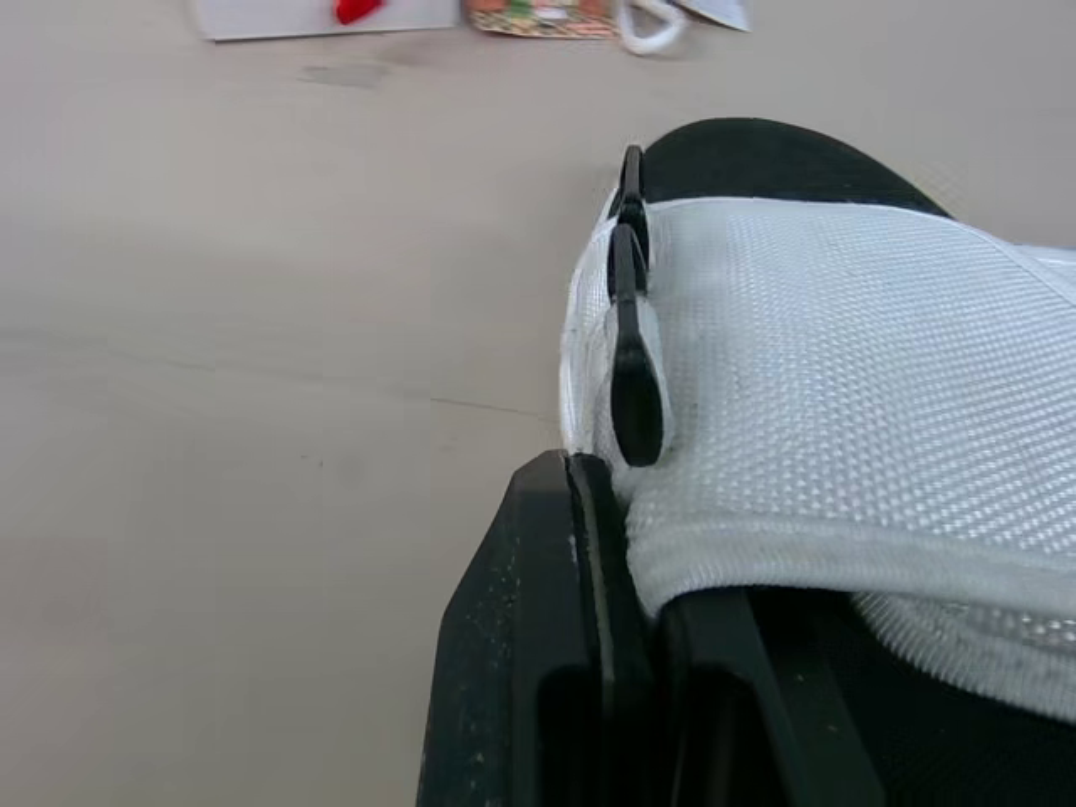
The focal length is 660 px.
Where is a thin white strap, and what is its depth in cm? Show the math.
Location: (675, 32)
Edge pixels: (619, 27), (685, 27)
Size in the image = 685 - 619 = 66 px
True size ≈ 2.3 cm
Distance from the camera = focal length × true size / size in the image = 660 × 2.3 / 66 = 23.0 cm
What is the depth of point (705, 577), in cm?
6.1
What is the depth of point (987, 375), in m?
0.084
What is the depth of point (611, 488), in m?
0.068
